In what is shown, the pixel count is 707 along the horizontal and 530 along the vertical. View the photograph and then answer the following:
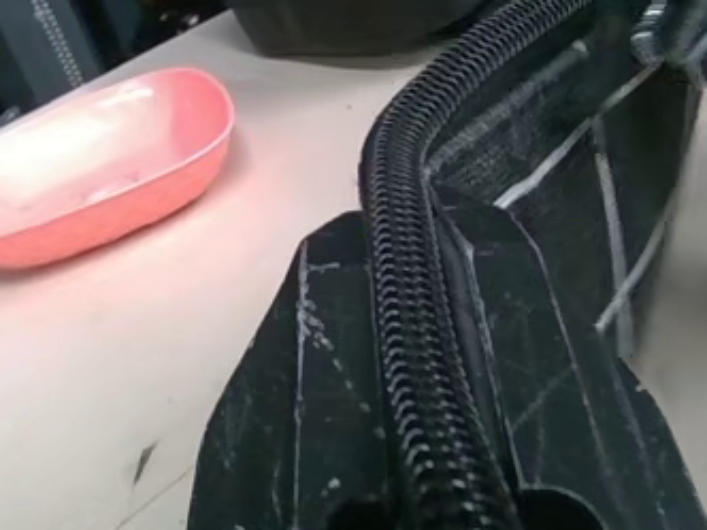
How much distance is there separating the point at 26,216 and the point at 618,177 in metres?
0.33

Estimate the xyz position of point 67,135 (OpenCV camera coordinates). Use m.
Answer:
(-0.152, -0.069, 0.436)

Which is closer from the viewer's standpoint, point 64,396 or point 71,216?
point 64,396

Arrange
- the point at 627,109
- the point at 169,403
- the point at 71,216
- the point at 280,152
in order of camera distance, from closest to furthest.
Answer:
the point at 627,109 < the point at 169,403 < the point at 71,216 < the point at 280,152

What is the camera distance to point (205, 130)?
0.42m

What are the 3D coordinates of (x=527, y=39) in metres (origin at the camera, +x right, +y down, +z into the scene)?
(0.023, -0.030, 0.110)

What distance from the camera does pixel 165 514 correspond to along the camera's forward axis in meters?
0.23

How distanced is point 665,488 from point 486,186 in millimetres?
60

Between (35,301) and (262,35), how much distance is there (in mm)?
242

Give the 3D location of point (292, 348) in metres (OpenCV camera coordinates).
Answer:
(-0.005, 0.007, 0.069)

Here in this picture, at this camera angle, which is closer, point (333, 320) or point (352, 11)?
point (333, 320)

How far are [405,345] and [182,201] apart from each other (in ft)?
1.04

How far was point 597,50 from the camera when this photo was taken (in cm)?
12.0

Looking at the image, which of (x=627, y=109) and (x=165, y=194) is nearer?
(x=627, y=109)

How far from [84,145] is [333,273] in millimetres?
391

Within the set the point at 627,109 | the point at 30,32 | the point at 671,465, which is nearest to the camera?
the point at 671,465

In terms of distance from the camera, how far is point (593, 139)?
0.423ft

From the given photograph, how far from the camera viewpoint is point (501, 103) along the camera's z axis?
0.11 metres

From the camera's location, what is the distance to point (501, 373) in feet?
0.21

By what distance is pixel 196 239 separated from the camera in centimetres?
36.1

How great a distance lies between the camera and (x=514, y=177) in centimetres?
11.8

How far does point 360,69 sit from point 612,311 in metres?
0.34

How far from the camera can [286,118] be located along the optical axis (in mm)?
442
